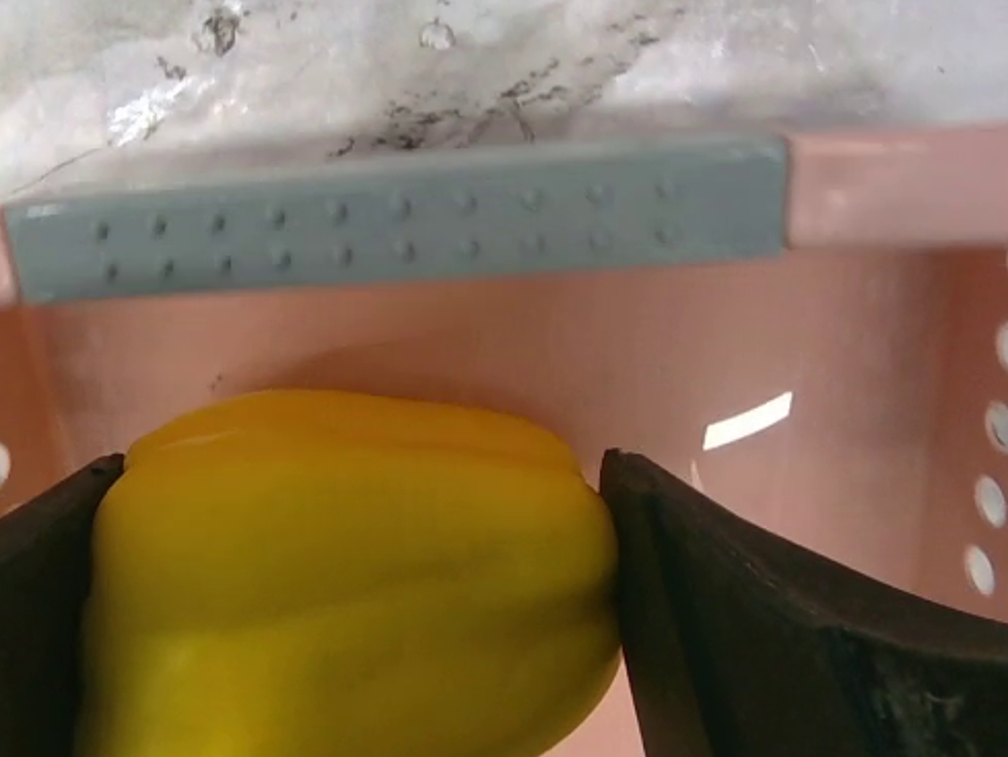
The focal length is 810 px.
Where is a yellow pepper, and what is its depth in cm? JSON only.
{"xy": [347, 619], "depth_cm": 10.6}
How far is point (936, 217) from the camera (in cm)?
7.5
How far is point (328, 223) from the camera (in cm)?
8.0
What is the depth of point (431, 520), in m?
0.11
